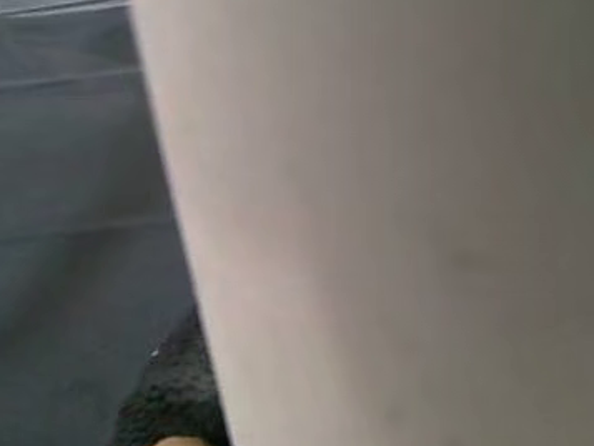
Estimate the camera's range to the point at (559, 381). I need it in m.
Its depth is about 0.054 meters.

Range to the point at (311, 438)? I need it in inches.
About 2.6 inches from the camera.

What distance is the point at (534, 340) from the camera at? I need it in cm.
Its depth is about 5.3 centimeters.

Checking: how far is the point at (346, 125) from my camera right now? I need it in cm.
The camera is 4.8 centimeters from the point at (346, 125).

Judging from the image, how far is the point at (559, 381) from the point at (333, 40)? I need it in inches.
~1.3 inches

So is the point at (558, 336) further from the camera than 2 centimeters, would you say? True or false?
True.

